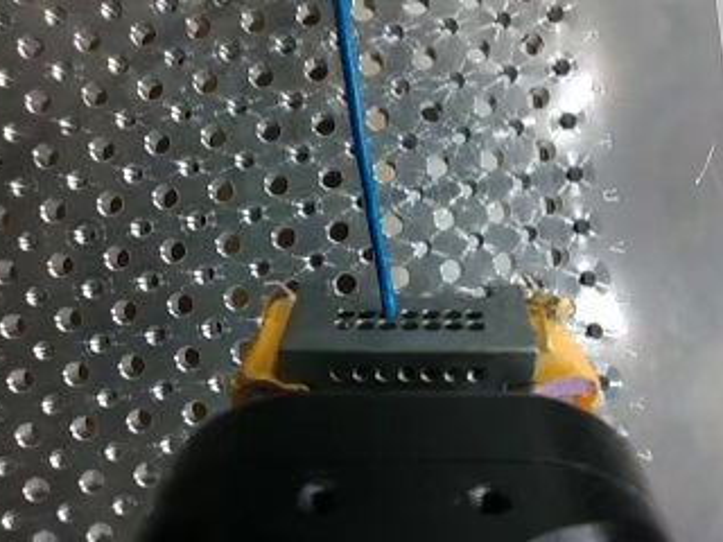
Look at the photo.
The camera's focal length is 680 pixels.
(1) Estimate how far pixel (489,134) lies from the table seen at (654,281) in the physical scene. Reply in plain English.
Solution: I get 3.4 inches.
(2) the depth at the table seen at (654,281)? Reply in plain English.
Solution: Depth: 10.3 inches.
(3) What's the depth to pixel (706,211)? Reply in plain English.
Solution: 10.3 inches or so.
